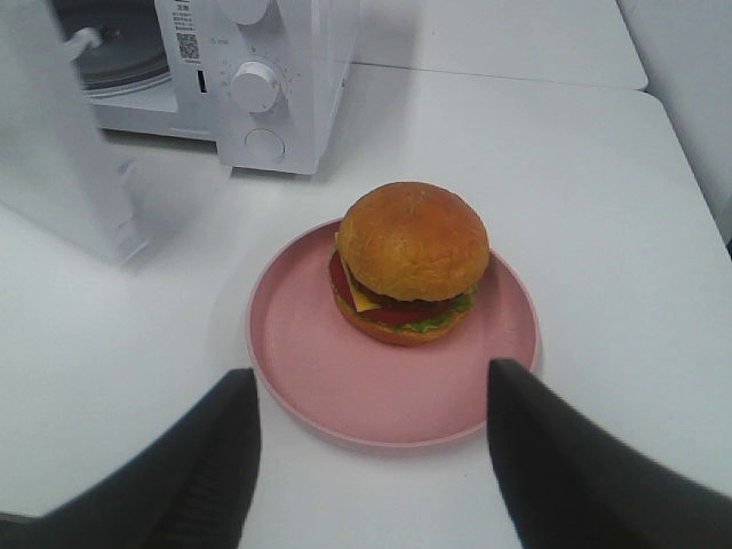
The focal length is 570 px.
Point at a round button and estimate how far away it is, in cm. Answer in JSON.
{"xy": [265, 145], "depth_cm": 51.6}
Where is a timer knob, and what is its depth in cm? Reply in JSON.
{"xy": [255, 86], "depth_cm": 45.3}
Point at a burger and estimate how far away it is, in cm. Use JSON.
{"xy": [410, 256], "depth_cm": 36.7}
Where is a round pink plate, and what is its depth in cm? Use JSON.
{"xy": [361, 389], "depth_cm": 39.5}
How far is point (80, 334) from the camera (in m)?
0.426
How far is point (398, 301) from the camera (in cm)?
39.3
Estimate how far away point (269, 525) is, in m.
0.339
